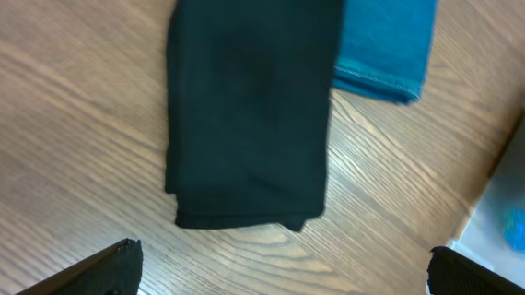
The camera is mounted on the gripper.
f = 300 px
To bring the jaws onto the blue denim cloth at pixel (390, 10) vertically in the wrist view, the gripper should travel 6.7 cm up.
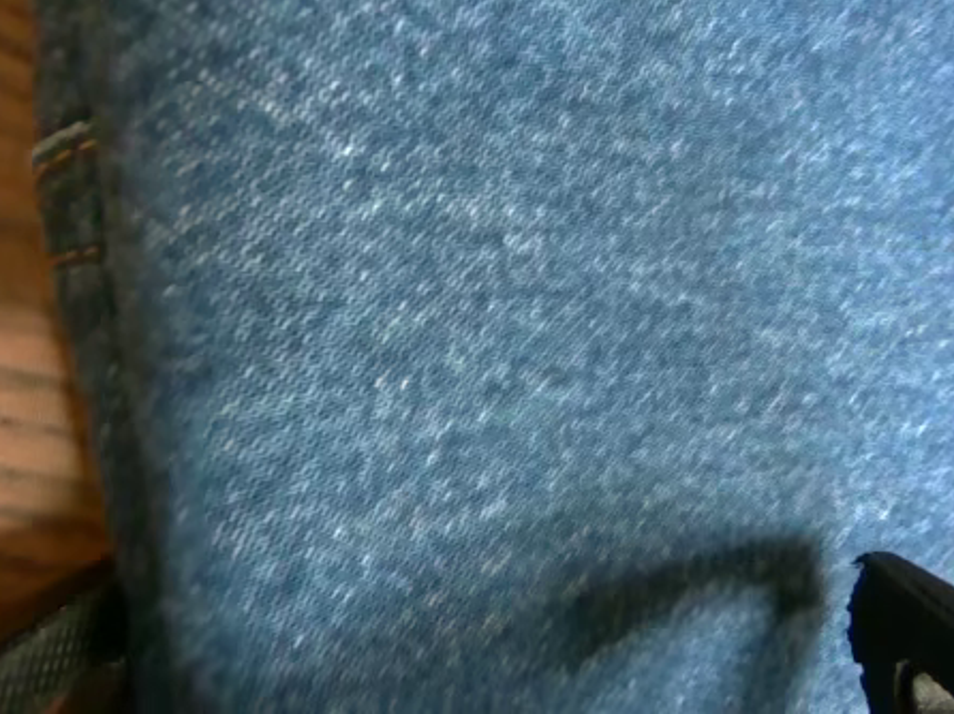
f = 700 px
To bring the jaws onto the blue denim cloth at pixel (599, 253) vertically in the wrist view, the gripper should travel 4.5 cm up.
